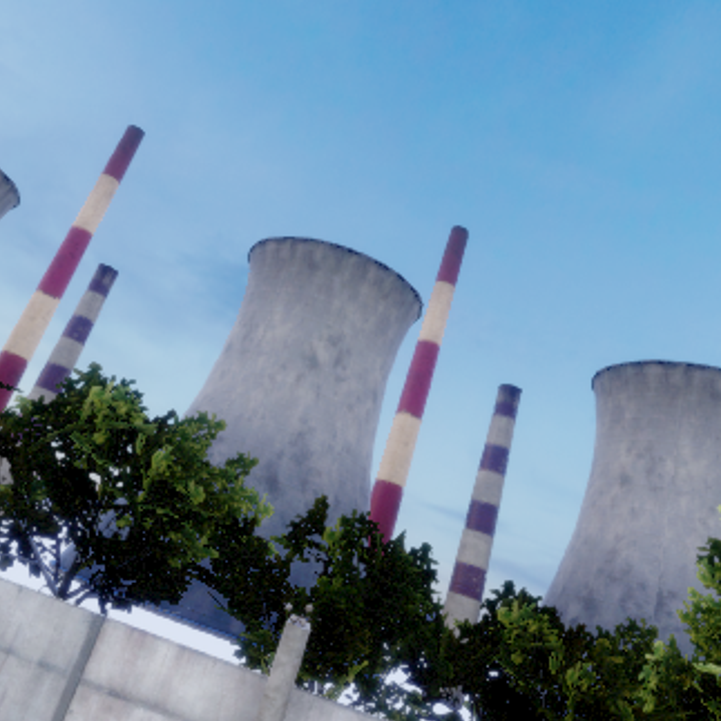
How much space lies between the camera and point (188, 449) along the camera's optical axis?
59.1 feet

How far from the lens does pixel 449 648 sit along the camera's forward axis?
1604 centimetres

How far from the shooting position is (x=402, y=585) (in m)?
16.2

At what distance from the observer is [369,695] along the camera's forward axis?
1566cm

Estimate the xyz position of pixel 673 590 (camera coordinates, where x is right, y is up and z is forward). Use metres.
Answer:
(32.26, -23.24, 79.86)

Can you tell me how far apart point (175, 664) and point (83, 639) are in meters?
1.53

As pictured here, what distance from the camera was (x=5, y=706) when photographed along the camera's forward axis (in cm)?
1154

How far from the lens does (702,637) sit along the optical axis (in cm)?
1579

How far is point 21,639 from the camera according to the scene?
1181cm

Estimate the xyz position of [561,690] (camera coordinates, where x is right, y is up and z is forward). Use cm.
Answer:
(391, -640, 1533)

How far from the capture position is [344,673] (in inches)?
583

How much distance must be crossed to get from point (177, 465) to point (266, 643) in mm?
4746

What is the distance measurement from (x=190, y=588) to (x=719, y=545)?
5951 centimetres

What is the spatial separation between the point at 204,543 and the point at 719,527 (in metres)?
79.1

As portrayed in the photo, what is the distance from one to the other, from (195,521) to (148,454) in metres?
2.05

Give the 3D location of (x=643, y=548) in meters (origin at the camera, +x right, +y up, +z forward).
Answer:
(30.81, -19.87, 83.39)

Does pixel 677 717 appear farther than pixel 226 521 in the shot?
No

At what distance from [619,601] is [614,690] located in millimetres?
72809

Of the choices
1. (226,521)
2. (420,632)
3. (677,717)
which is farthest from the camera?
(226,521)

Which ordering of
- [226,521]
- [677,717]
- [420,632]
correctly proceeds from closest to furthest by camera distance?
[677,717] → [420,632] → [226,521]

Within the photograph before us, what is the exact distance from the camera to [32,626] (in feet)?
39.0

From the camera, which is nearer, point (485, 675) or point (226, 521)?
point (485, 675)

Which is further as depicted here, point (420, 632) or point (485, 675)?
point (420, 632)
